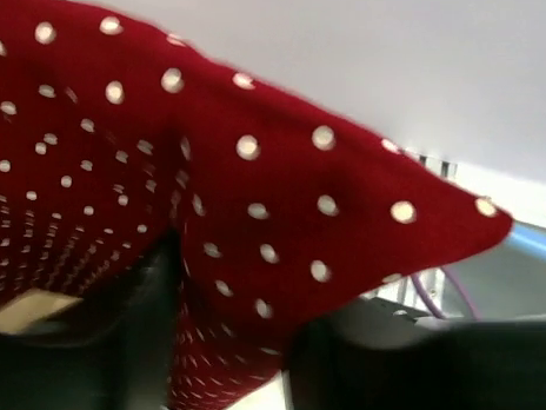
Prompt: From the camera's point of view, which is nearer: point column 397, row 170 or point column 491, row 280? Reply in plain English.
Response: Of the two, point column 397, row 170 and point column 491, row 280, the one nearest the camera is point column 397, row 170.

Prompt: Can you estimate how far point column 491, row 280 is from point column 180, row 309? Reply in plain English.
Response: Between point column 180, row 309 and point column 491, row 280, the distance is 508 mm.

Prompt: What's the distance to point column 53, row 216 from the camera position? Reply in plain English.
Response: Judging by eye, point column 53, row 216 is 147 mm from the camera.

Prompt: Please compare point column 180, row 309 and point column 212, row 276 and say which is nearer to the camera. Reply in plain English.
Response: Of point column 180, row 309 and point column 212, row 276, the lower depth value goes to point column 212, row 276.

Prompt: Tell me the distance from the camera to point column 339, row 366. Reply in plain English.
Response: In this image, the depth of point column 339, row 366 is roughly 65 mm.

Prompt: From this vantage point, how far off is point column 18, row 262? Reply in plain English.
Response: Measured from the camera, point column 18, row 262 is 172 mm away.

